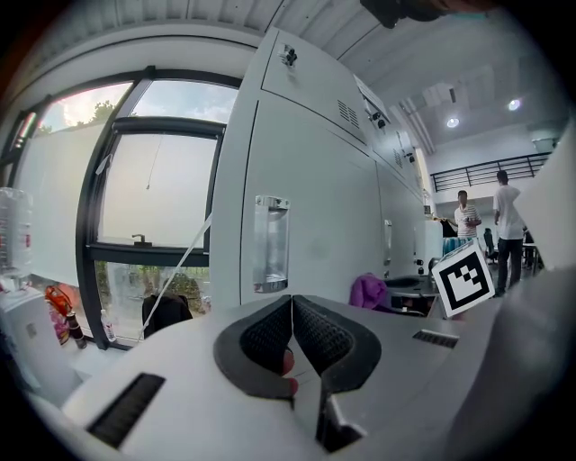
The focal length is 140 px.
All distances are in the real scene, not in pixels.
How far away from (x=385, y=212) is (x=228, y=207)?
1.093 ft

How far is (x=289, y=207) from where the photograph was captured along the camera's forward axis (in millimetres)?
163

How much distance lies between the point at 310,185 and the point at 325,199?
0.030 meters

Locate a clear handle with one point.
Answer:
(270, 243)

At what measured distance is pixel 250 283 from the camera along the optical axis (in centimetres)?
13.7

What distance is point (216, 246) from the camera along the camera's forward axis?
4.87 inches

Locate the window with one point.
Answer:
(153, 197)

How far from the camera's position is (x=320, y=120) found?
7.93 inches

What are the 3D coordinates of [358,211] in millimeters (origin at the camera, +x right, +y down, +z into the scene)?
(127, -34, 230)

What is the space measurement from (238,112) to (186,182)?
751 mm

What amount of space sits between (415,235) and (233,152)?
2.084 feet

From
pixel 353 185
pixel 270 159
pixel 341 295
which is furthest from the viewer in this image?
pixel 353 185

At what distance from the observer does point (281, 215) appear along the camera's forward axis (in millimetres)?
158

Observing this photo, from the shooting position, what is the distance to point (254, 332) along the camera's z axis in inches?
2.47

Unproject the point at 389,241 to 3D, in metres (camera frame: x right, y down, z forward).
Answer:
(0.246, 0.029, 0.287)

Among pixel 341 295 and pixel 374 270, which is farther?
pixel 374 270

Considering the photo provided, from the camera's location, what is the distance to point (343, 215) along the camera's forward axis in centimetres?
20.8

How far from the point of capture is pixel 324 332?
0.069 metres

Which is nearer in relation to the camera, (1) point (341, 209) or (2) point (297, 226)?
(2) point (297, 226)
